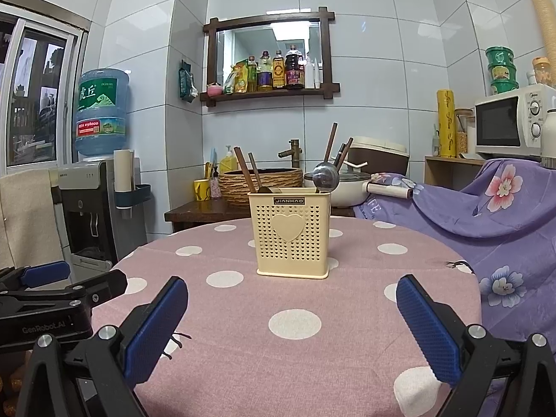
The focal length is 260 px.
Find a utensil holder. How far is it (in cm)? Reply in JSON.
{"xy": [290, 223], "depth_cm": 43.8}
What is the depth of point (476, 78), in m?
0.94
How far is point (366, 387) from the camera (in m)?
0.20
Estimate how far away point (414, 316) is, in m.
0.09
